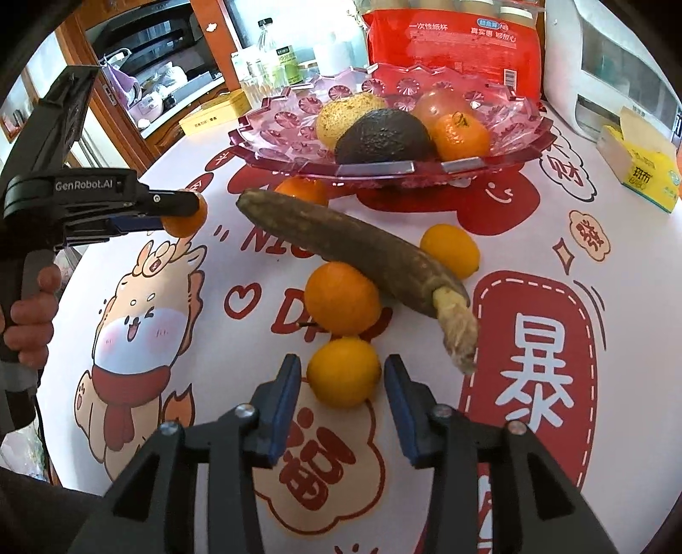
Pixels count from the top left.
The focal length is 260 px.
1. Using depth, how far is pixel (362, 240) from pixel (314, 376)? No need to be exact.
Around 7 centimetres, point to point.
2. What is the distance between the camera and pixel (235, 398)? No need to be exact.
Its depth is about 14 centimetres.
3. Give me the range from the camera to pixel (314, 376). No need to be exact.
It's about 11 centimetres away.
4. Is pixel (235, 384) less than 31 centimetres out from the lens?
yes
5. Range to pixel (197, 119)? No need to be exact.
It's about 42 centimetres away.
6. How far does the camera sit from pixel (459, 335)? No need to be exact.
That's 7 centimetres.
